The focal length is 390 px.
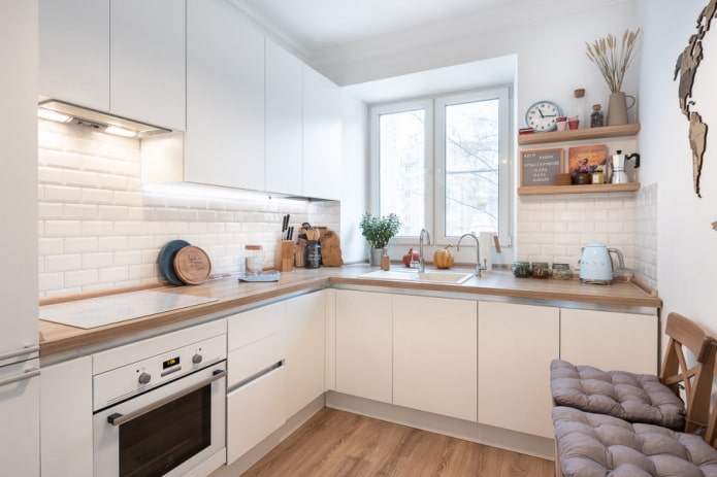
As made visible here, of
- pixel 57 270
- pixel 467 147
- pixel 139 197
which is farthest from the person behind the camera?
pixel 467 147

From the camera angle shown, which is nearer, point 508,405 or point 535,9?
point 508,405

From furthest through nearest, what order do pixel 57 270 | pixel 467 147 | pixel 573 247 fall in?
pixel 467 147, pixel 573 247, pixel 57 270

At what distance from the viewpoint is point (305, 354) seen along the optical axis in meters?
2.36

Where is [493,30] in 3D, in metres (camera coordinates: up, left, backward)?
(1.43, -0.93, -2.70)

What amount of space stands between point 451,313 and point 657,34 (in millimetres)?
1717

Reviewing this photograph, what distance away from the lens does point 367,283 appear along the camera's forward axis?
2.46 meters

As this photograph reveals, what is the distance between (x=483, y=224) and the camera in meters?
3.15

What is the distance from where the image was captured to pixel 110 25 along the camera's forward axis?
1541 millimetres

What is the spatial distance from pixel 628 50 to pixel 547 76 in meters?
0.44

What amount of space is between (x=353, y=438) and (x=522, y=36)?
278cm

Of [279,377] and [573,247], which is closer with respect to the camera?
[279,377]

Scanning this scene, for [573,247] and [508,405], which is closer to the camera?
[508,405]

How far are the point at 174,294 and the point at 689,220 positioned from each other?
2.14 meters

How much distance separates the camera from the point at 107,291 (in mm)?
1839

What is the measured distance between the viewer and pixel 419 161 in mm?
3400

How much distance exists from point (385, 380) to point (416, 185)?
1.69 m

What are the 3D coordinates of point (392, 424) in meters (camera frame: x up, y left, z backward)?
(-1.16, -0.21, -2.45)

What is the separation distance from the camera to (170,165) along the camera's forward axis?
6.19ft

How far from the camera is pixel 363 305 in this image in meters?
2.47

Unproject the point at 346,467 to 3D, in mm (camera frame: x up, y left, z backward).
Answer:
(-1173, 63, -2012)

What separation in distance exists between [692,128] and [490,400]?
1.54m

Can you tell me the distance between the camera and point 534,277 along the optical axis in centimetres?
247
